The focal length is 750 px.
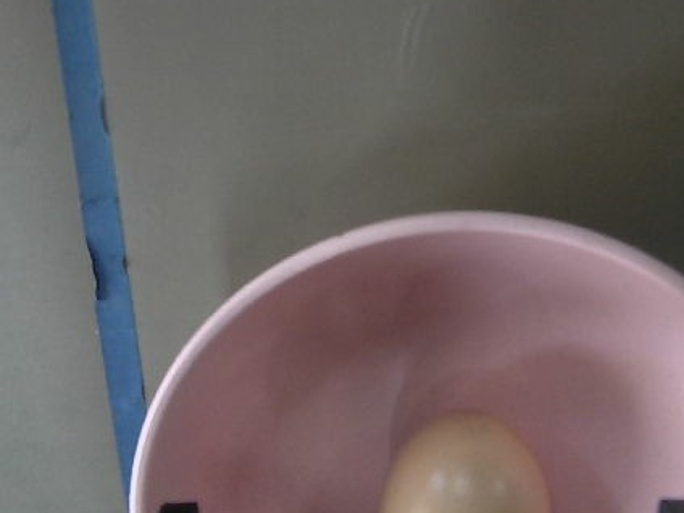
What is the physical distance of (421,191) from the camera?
0.186 metres

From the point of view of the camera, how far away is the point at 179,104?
0.186 m

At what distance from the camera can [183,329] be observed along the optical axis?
202 mm

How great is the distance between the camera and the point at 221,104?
0.185 meters

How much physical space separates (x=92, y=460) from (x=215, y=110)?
10.7 centimetres

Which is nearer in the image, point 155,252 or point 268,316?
point 268,316

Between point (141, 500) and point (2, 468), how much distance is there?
86 millimetres

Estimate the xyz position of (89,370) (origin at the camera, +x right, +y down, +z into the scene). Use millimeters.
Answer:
(-69, 31, 208)

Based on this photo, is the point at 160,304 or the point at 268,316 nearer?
the point at 268,316

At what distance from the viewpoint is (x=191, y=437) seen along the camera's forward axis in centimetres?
16.3

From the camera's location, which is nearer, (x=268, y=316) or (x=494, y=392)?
(x=268, y=316)

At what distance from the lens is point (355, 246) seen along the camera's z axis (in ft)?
0.439

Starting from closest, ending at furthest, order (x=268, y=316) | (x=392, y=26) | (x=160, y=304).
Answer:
(x=268, y=316) → (x=392, y=26) → (x=160, y=304)

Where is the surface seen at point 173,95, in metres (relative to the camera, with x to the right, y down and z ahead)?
(-0.042, -0.040, 0.186)

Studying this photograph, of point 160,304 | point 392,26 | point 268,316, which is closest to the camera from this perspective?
point 268,316

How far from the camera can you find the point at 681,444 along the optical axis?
16.9 cm

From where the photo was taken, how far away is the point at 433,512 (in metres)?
0.178

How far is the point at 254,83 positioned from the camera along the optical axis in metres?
0.183

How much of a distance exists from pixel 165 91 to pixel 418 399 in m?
0.102

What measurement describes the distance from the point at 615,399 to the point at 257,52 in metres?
0.122

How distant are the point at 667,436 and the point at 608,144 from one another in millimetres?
71

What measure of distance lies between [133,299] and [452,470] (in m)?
0.094

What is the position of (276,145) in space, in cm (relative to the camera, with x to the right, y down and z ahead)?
(-1.6, -2.8, 18.6)
